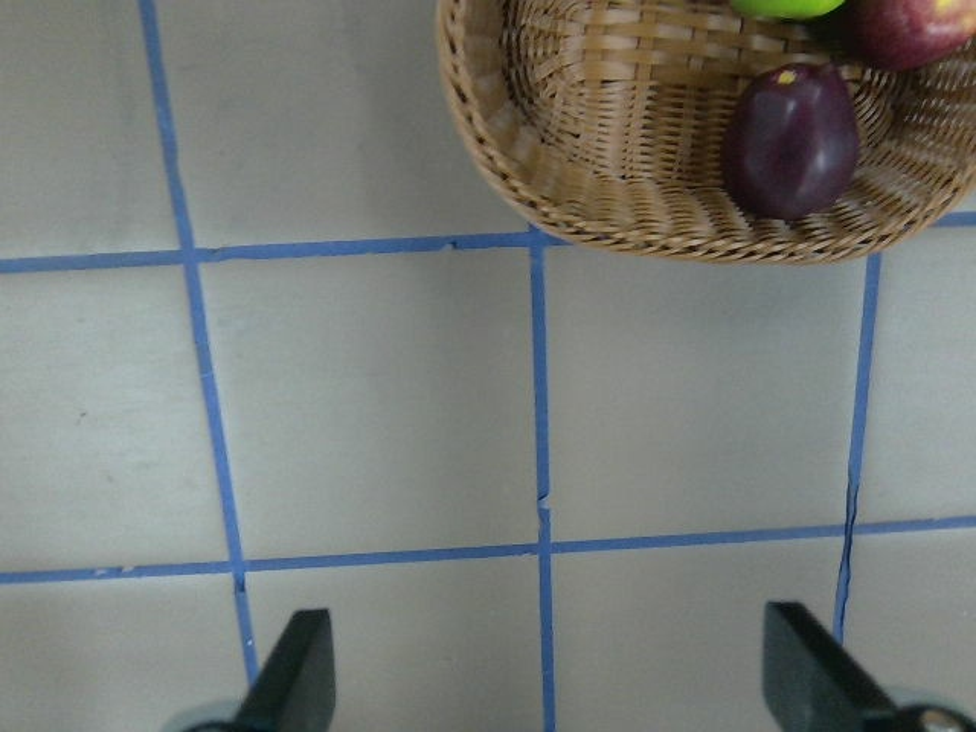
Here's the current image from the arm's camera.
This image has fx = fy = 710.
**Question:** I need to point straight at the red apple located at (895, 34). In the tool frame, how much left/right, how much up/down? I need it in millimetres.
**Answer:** right: 210, then up: 218

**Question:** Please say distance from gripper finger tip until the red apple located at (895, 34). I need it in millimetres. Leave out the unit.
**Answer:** 397

